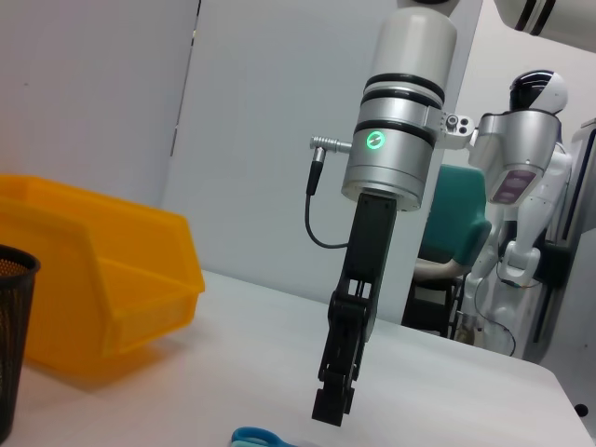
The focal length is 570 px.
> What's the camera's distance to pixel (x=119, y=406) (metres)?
0.402 metres.
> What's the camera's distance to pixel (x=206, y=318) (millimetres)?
Depth: 639 millimetres.
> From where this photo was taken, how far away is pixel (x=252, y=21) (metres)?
The camera is 0.828 metres from pixel (x=252, y=21).
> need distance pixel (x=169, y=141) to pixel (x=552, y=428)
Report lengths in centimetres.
Approximately 62.6 centimetres.
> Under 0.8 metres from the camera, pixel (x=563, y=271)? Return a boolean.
false
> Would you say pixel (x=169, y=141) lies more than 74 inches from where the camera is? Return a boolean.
false
